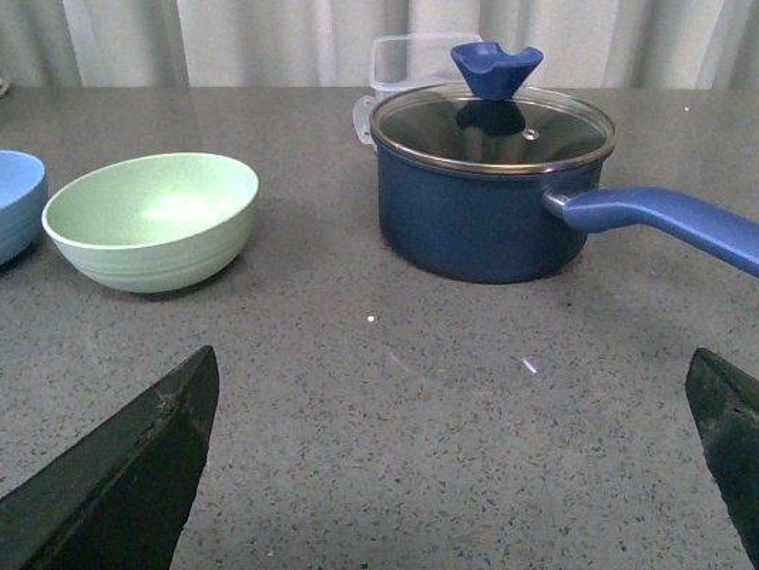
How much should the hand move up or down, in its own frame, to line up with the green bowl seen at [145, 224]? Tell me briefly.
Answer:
Move the gripper 13.9 centimetres down.
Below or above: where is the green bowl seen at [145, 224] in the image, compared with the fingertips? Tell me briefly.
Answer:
In the image, the green bowl seen at [145, 224] is above the fingertips.
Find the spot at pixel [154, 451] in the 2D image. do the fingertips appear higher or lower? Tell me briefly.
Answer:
In the 2D image, the fingertips appear higher than the spot at pixel [154, 451].
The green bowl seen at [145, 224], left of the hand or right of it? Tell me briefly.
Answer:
Going by the photo, left.
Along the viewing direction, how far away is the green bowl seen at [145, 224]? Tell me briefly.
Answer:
Roughly 43.0 centimetres from the viewpoint.
